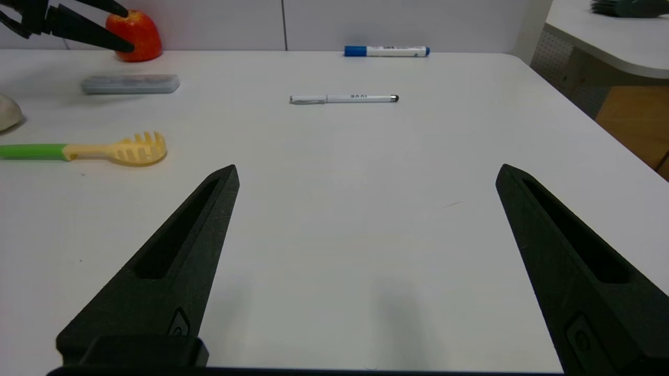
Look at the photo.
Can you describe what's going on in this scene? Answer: A robot's wrist camera looks out over a white table, with two dark gripper fingers in the foreground. A marker and a pen lie toward the back, while a yellow and green utensil, a grey oblong item and a red, apple-like object sit on the left. Part of another dark gripper reaches in at the top left corner.
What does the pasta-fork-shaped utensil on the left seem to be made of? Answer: It seems to be made of plastic.
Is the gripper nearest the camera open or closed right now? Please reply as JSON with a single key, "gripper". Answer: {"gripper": "open"}
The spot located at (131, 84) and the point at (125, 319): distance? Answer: 496 millimeters
